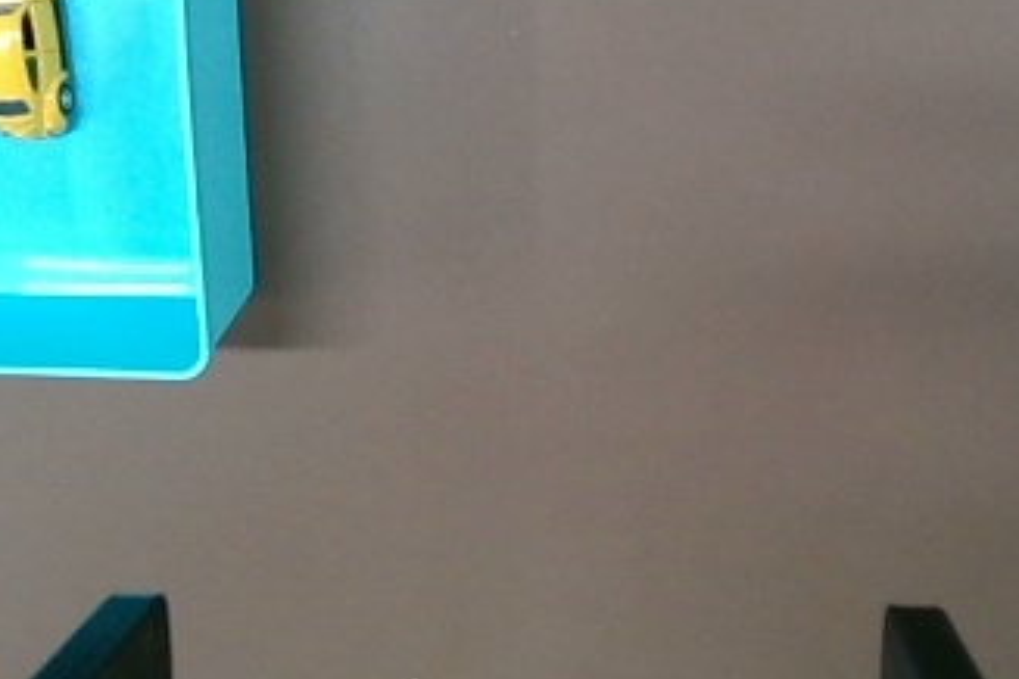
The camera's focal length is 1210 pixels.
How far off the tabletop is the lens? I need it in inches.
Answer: 25.1
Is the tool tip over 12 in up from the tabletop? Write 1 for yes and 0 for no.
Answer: 1
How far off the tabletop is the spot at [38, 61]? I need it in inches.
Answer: 1.0
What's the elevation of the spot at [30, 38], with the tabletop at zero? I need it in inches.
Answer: 1.1
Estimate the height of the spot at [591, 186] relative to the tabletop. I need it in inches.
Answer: 0.0
